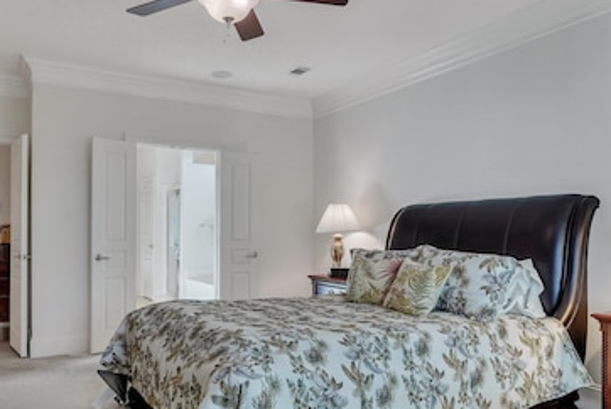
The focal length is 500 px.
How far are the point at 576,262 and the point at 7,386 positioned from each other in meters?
3.91

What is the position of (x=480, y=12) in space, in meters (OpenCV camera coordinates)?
(1.19, -1.31, 3.59)

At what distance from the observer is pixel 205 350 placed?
2096 millimetres

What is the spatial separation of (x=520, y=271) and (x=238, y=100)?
11.6ft

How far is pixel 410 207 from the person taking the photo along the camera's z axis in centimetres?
431

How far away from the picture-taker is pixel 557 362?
2816 mm

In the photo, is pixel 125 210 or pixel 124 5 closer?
pixel 124 5

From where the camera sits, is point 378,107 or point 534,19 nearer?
point 534,19

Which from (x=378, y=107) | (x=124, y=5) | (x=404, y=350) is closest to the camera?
(x=404, y=350)

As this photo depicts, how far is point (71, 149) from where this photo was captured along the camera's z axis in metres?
4.55

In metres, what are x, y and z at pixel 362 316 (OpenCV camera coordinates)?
(0.29, 0.60, 2.64)

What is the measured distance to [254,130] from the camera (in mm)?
5560

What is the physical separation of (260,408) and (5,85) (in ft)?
14.4

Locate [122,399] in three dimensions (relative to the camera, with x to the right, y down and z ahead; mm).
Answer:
(-1158, 1231, 3041)

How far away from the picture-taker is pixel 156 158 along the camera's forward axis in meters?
8.09

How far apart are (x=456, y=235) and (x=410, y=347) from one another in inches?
65.0

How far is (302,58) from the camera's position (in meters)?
4.44

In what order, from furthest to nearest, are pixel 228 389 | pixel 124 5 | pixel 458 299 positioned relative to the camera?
pixel 124 5 > pixel 458 299 > pixel 228 389

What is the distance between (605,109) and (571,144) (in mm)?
278

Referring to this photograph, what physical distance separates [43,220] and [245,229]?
1.99 meters

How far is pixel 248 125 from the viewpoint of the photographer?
18.2 ft

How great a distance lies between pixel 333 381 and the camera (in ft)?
6.59

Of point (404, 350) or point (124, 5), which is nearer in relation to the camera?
point (404, 350)
